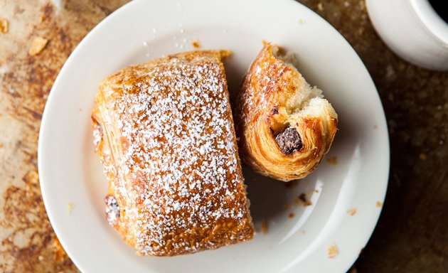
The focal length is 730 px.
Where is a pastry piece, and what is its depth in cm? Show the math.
Location: (171, 156)
Opposite edges: (157, 59), (187, 252)
Size in pixels = sqrt((187 - 157)^2 + (252 - 59)^2) = 195 px
Real size: about 9.4 cm
Distance from the camera = focal length * real size / size in pixels = 730 * 9.4 / 195 = 35.2 cm
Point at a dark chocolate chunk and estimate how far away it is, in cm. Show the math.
Location: (112, 210)
Opposite edges: (110, 195), (113, 224)
Size in pixels = sqrt((113 - 110)^2 + (224 - 195)^2) = 29 px
Real size: about 1.5 cm
Distance from the camera = focal length * real size / size in pixels = 730 * 1.5 / 29 = 37.8 cm
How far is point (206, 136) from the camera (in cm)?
34.5
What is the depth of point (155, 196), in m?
0.346
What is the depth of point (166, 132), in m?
0.344
